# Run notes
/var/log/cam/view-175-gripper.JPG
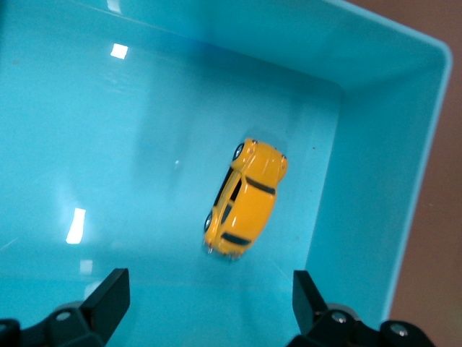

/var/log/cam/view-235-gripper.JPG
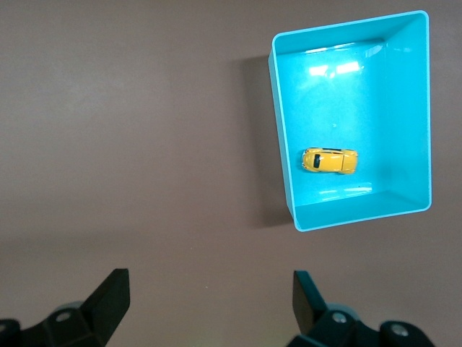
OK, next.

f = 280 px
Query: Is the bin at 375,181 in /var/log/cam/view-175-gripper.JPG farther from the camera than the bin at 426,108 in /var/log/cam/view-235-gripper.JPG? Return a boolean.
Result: false
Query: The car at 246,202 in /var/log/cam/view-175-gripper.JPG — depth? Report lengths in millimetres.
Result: 241
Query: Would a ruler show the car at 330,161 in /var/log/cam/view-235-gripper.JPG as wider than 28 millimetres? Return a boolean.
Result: true
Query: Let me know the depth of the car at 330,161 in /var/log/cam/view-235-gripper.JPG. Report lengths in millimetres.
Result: 535
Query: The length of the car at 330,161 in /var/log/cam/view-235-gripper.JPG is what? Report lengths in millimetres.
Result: 106
